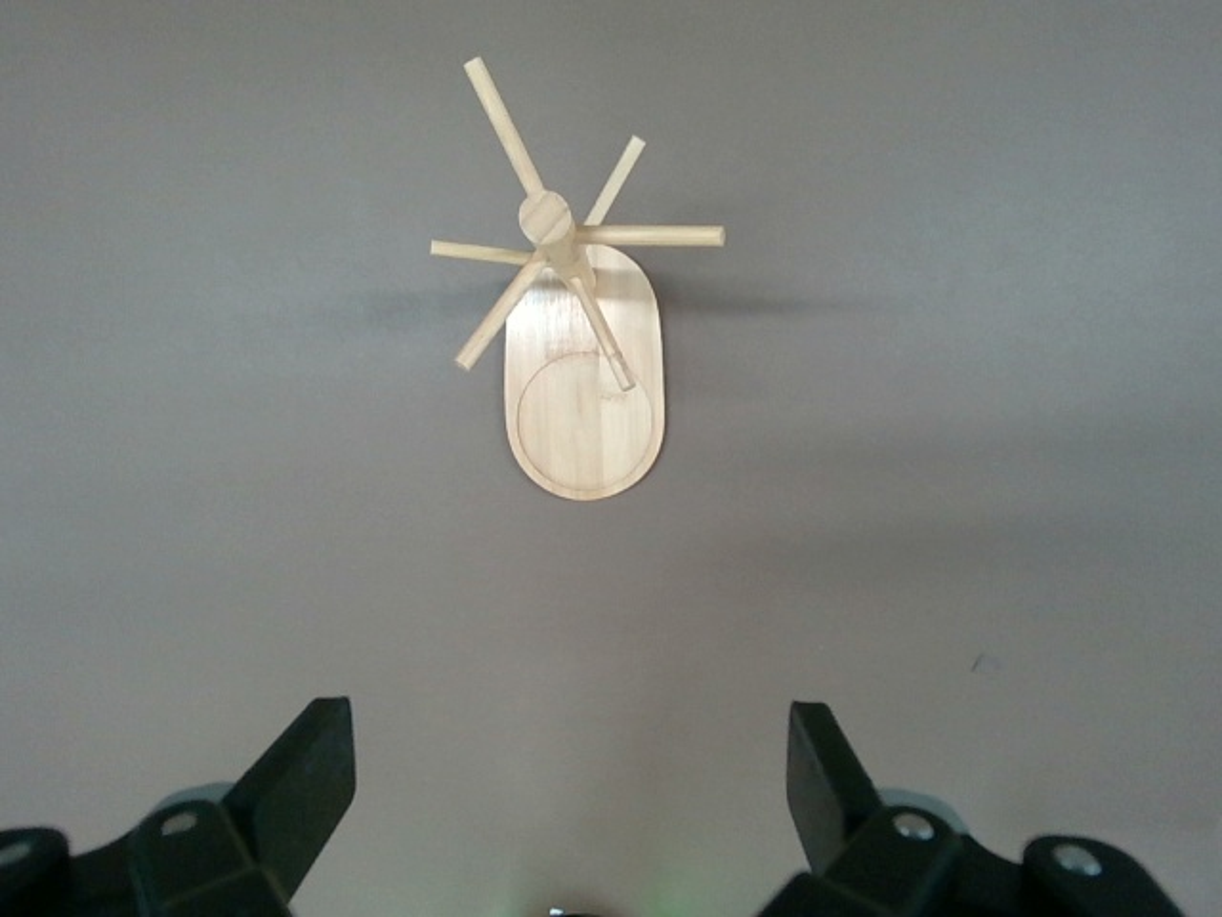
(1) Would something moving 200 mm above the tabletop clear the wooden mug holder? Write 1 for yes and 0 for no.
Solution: 0
